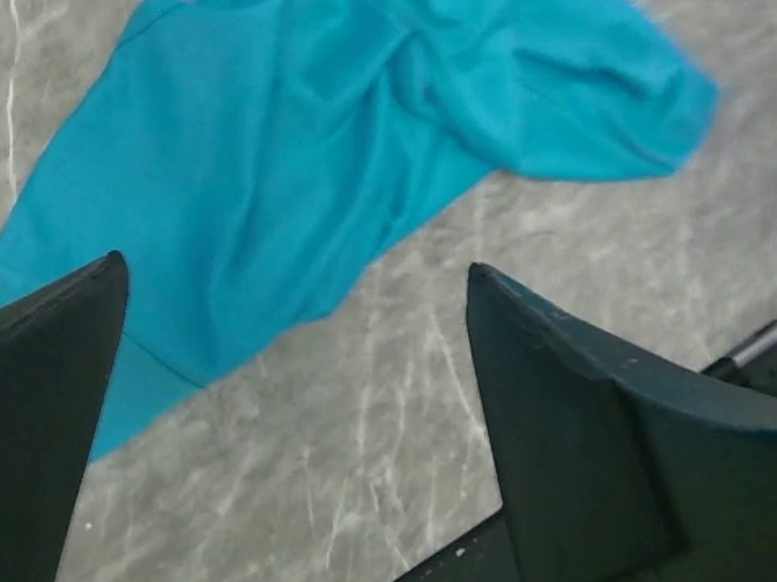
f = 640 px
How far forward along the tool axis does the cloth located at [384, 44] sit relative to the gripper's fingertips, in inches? Approx. 8.8in
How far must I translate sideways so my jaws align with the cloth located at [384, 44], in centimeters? Right by 4.1cm
